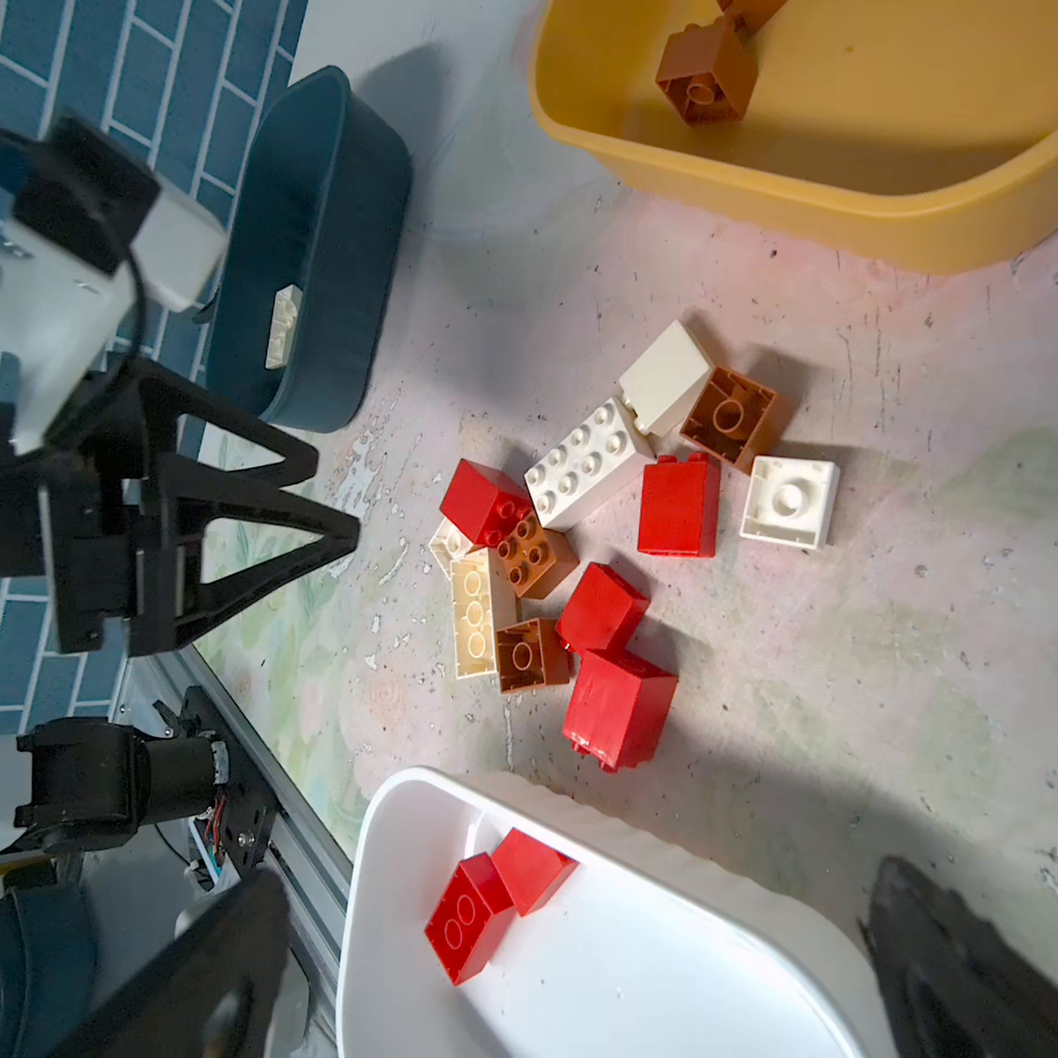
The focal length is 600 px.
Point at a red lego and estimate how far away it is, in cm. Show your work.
Location: (680, 487)
Endpoints: (641, 501), (718, 507)
Apparent size = √((718 - 641)² + (507 - 501)²) = 77 px
Actual size ≈ 3.4 cm
Depth = focal length · actual size / apparent size = 600 · 3.4 / 77 = 26.5 cm
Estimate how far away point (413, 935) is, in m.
0.32
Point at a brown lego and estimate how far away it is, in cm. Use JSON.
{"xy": [532, 655], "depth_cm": 30.0}
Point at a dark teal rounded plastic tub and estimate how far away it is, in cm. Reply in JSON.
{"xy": [286, 240], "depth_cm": 52.7}
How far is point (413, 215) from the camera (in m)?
0.46
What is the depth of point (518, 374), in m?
0.36
